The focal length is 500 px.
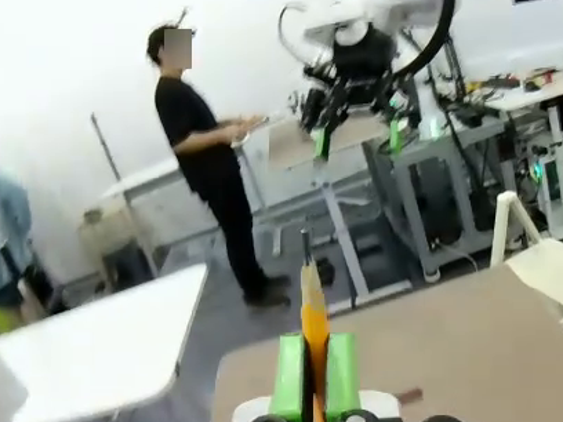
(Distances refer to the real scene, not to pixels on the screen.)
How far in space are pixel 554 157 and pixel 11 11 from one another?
436.9cm

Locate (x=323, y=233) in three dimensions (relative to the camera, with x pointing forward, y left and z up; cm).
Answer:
(379.3, -31.8, -17.2)

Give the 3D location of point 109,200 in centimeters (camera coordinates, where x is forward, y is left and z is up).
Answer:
(434.4, 154.7, 10.1)

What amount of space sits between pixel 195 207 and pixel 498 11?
2928 mm

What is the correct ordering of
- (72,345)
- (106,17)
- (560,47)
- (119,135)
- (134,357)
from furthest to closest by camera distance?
(119,135) → (106,17) → (560,47) → (72,345) → (134,357)

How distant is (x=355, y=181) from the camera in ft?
14.309

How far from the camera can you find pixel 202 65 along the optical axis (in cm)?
406.3

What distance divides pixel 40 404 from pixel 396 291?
80.74 inches

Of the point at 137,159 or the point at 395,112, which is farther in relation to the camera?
the point at 137,159

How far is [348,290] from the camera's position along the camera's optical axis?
291.8cm

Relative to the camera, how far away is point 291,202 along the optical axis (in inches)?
175.68

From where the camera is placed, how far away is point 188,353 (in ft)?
9.484

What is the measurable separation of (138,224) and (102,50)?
1532 mm

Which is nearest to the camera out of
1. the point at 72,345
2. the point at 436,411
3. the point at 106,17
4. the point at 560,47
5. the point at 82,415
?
the point at 436,411

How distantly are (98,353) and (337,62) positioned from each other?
954mm

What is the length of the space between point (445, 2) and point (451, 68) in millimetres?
2349

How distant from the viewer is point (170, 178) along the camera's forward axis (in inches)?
137.82

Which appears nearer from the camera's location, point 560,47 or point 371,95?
point 371,95

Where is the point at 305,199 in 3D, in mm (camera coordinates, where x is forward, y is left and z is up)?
(4449, -213, 105)

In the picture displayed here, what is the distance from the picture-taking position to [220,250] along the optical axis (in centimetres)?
411.8

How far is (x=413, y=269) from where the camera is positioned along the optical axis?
2.775 m

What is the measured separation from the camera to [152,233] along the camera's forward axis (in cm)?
438.4
